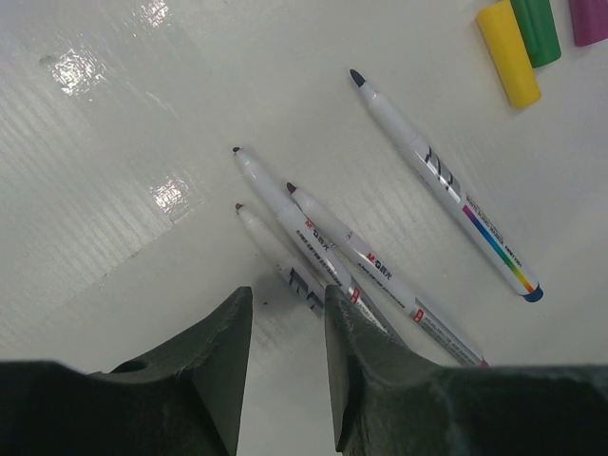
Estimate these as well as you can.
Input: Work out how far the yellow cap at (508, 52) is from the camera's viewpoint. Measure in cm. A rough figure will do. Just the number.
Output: 14
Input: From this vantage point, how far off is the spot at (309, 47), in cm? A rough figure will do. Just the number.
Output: 14
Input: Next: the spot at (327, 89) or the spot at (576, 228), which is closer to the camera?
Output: spot at (327, 89)
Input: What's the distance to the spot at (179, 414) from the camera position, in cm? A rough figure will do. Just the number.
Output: 6
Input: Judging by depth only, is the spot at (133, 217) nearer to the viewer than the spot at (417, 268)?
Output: yes
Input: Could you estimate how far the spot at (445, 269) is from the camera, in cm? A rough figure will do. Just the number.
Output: 17
